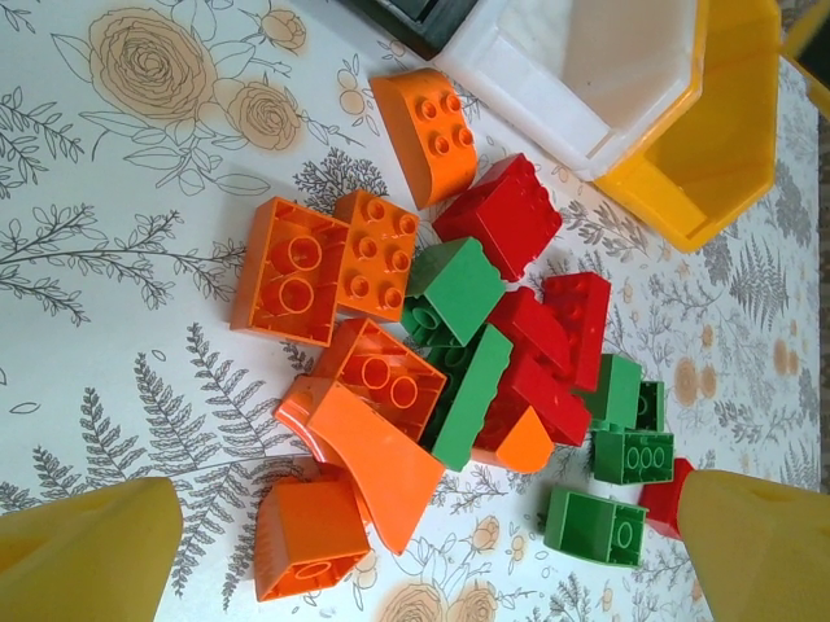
Tearing strips off a print of this image starting at its bottom, which of the orange plastic cube @ [287, 298] or the orange curved brick @ [419, 104] is torn away first?
The orange plastic cube
True or false: from the camera, it is false that the green brick @ [454, 290] is right of the orange plastic cube @ [287, 298]?
False
Seen from the camera, does reaching the orange plastic cube @ [287, 298] from its left put the hand between the orange curved brick @ [419, 104] and the orange plastic cube @ [287, 298]?
No
